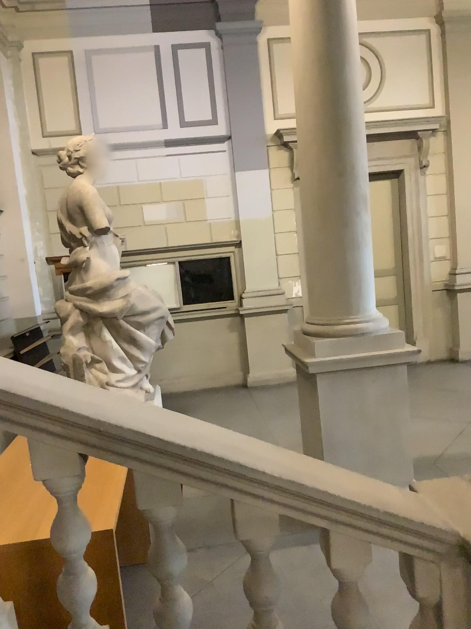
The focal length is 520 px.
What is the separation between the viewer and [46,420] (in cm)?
138

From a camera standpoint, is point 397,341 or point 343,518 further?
point 397,341

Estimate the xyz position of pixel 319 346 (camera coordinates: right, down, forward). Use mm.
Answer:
(626, 256, 3963)

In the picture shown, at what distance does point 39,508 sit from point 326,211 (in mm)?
2820

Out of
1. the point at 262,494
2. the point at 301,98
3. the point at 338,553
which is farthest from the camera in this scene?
the point at 301,98

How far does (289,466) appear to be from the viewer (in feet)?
4.95

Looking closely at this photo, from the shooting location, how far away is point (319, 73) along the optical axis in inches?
153

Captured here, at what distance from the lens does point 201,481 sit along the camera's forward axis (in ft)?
4.85

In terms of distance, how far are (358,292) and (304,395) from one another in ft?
2.96

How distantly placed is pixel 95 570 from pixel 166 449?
3.34 feet

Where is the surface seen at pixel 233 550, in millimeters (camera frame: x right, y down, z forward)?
(-25, 1729, 3801)

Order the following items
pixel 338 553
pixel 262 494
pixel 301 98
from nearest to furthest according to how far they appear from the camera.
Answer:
pixel 262 494
pixel 338 553
pixel 301 98

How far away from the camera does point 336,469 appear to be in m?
1.61

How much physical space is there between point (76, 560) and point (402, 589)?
194 centimetres

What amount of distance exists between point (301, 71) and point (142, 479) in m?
3.41

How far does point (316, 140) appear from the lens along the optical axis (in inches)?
155

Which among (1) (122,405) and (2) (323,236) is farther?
(2) (323,236)

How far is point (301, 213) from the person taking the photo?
4043 mm

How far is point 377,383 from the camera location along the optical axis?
4059 mm

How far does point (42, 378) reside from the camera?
150 centimetres

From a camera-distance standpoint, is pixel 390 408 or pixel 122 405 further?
pixel 390 408

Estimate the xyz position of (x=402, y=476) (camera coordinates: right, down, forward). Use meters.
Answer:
(1.33, 1.31, 4.18)

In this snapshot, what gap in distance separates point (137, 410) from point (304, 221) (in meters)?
2.83
